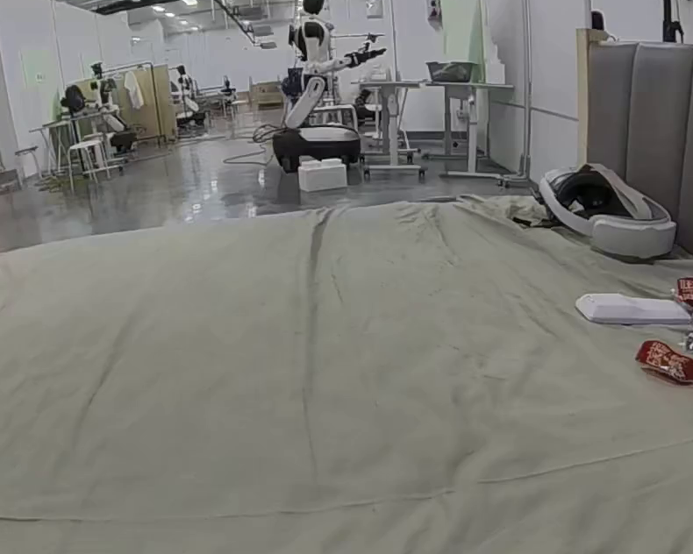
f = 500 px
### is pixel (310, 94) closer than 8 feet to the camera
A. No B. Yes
A

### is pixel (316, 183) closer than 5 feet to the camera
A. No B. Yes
A

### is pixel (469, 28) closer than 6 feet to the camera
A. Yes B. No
B

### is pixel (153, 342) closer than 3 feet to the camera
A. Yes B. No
A

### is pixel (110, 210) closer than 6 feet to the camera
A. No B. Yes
A

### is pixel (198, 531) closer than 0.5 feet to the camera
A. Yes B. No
B

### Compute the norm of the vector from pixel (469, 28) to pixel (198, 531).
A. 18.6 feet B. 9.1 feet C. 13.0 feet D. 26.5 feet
C

